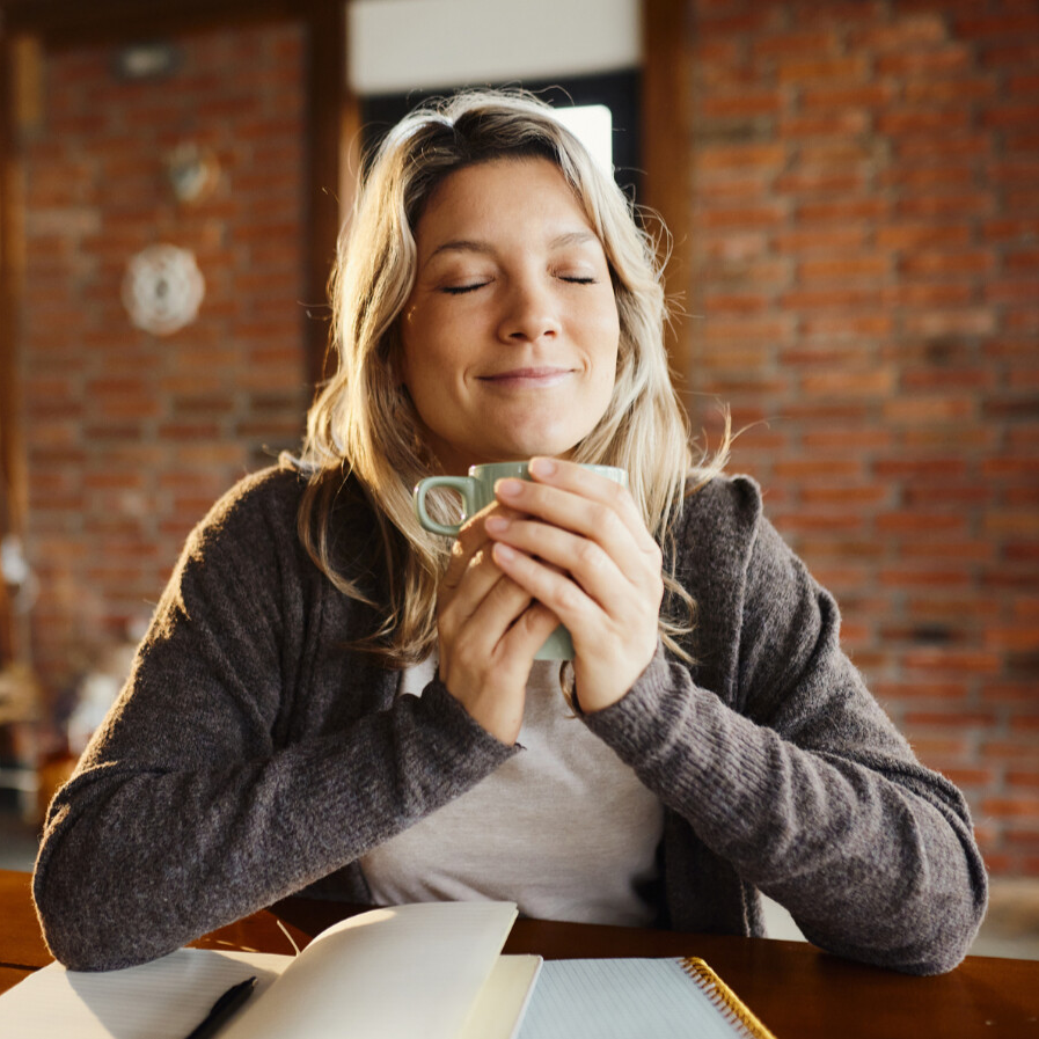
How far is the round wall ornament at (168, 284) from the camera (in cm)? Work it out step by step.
Edges: (163, 243), (163, 336)
Real size ≈ 33.0 cm
Apparent size = 336 − 243 = 93 px
Focal length ≈ 1080 px
Distance from the camera = focal length × real size / apparent size = 1080 × 33.0 / 93 = 383.2 cm
